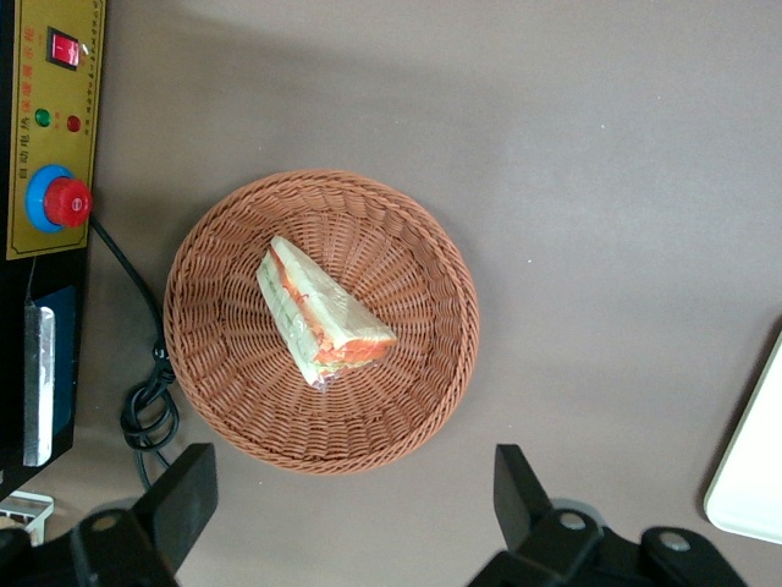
* **the basket est. width:** 11 in
* **camera depth of the wrapped sandwich:** 15 in
* **distance from camera to the basket:** 19 in
* **the red emergency button camera depth:** 16 in
